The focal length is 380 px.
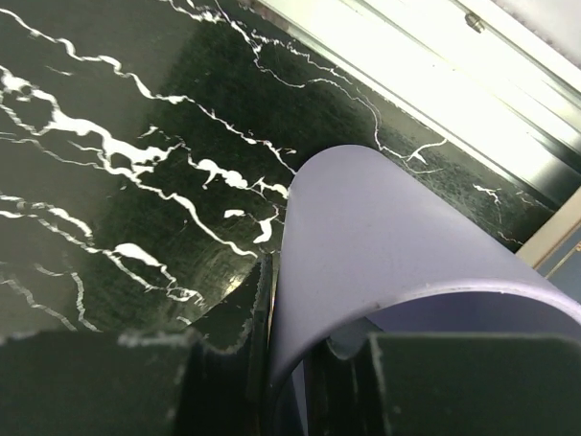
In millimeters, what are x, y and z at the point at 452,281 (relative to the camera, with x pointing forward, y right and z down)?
(76, 33, 13)

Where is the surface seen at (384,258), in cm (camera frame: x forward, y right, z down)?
(9.2, 2.3, 1.0)

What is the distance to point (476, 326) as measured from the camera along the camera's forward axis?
0.121m

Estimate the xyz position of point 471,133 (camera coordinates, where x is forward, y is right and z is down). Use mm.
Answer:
(204, 99, -46)

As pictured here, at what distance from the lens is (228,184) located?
0.210 meters

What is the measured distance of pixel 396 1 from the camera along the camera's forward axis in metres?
0.186

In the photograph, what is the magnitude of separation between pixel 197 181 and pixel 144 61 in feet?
0.218

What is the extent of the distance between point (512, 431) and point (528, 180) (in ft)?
0.726

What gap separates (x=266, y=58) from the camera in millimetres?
192

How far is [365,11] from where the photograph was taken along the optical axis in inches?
7.34

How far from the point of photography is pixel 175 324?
9.28 inches

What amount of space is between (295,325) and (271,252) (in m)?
0.133

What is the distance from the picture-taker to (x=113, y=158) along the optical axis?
0.676ft

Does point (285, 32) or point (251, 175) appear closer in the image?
point (285, 32)

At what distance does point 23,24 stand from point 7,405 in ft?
0.727

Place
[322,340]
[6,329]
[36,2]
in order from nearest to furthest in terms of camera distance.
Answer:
[322,340] < [36,2] < [6,329]

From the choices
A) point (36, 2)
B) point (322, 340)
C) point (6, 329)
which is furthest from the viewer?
point (6, 329)

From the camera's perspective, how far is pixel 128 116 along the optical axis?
200 millimetres

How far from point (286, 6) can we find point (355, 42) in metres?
0.039

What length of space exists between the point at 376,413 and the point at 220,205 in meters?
0.189

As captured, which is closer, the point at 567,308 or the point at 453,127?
the point at 567,308

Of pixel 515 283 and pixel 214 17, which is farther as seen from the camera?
pixel 214 17

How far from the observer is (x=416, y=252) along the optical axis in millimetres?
91
